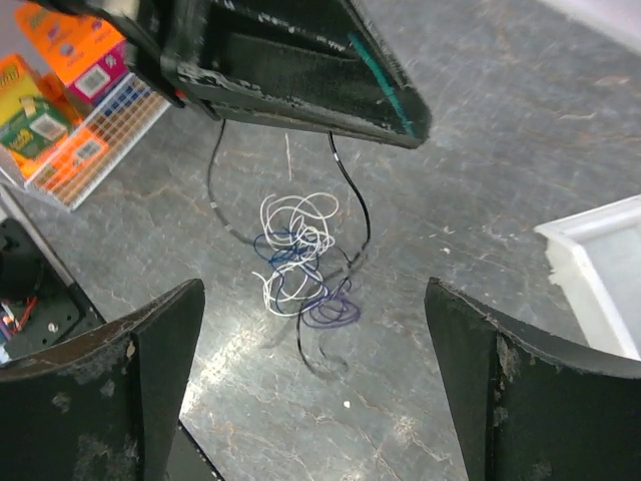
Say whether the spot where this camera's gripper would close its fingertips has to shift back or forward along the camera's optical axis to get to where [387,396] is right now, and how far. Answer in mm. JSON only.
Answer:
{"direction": "forward", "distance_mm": 267}

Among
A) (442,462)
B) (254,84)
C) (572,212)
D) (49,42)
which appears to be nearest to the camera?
(254,84)

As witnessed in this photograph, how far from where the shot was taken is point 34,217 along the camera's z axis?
54.8cm

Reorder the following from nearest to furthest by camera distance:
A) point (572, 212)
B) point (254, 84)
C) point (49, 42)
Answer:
point (254, 84)
point (572, 212)
point (49, 42)

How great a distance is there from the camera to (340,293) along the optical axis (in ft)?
1.489

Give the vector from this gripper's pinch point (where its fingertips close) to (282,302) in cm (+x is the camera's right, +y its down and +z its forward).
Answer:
(-4.0, 5.3, 31.2)

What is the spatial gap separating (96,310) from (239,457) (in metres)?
0.258

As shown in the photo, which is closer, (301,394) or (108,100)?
(301,394)

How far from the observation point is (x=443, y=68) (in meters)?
0.516

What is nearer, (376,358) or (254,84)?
(254,84)

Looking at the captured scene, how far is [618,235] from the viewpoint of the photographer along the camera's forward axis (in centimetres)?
42.0

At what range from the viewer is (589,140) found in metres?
0.459

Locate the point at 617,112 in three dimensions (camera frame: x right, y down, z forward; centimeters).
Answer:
(35.7, -15.4, 46.3)

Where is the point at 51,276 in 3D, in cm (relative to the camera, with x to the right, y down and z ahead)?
(-35.0, 4.6, 50.7)

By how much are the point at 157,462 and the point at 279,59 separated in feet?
0.414

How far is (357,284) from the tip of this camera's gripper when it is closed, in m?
0.310

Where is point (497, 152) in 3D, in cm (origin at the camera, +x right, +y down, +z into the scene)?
(21.6, -10.7, 47.2)

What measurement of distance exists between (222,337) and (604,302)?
387 mm

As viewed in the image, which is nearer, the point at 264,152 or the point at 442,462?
the point at 442,462

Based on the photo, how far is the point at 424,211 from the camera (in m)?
0.466

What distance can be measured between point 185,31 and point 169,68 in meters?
0.011

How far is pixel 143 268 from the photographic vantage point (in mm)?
501

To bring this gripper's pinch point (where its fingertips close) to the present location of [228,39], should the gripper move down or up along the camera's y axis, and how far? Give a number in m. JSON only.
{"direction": "up", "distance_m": 0.084}

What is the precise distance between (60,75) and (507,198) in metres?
0.546

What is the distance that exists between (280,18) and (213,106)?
0.135 ft

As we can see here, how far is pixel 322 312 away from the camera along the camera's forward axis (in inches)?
17.76

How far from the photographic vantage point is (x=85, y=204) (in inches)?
21.32
